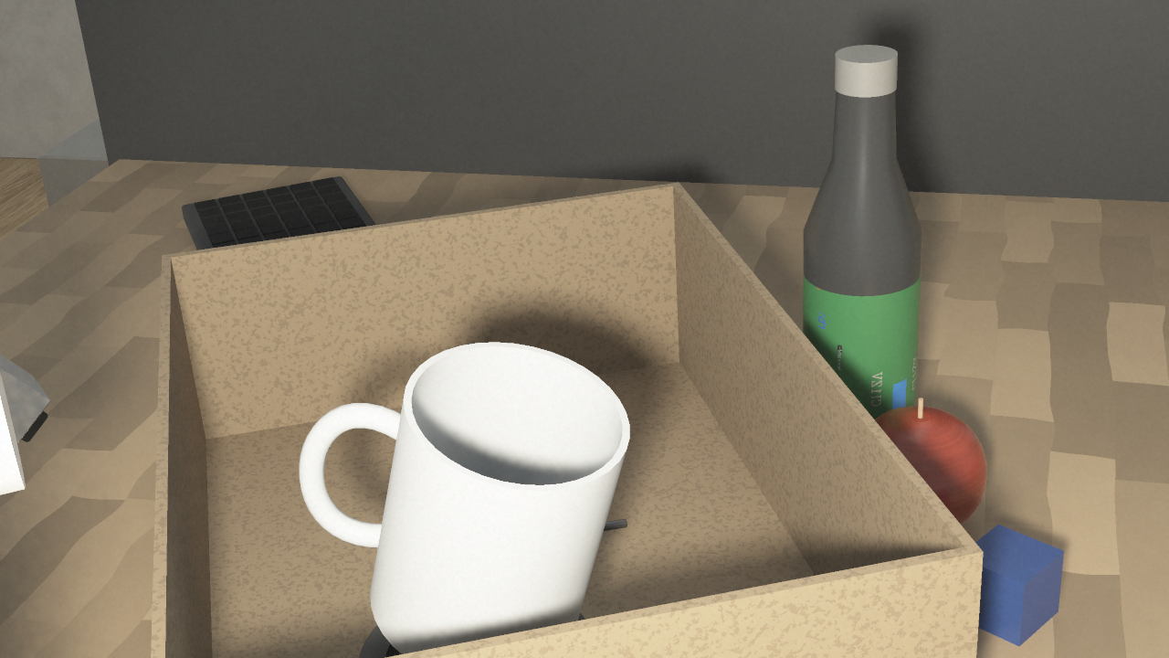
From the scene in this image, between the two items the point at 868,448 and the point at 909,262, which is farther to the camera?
the point at 909,262

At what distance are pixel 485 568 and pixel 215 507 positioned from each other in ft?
1.02

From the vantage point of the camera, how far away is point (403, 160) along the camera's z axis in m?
1.31

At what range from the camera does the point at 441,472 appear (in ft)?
1.87

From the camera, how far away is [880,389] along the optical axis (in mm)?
809

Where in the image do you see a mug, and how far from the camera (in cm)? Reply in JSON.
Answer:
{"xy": [469, 523], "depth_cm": 57.7}

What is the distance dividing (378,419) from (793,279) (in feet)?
1.74

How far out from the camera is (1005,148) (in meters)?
1.17

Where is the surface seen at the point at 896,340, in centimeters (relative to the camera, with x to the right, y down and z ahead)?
(15.9, 0.6, 79.9)

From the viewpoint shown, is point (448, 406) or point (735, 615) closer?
point (735, 615)

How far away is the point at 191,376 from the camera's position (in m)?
0.88

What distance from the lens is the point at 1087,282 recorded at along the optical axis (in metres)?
1.05

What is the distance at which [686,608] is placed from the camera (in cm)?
55.5

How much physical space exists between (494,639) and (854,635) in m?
0.14

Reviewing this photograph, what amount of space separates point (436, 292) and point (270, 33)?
1.541ft

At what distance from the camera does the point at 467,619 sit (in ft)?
1.98

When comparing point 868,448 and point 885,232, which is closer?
point 868,448

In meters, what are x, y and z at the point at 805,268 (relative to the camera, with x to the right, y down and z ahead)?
(0.114, -0.031, 0.807)
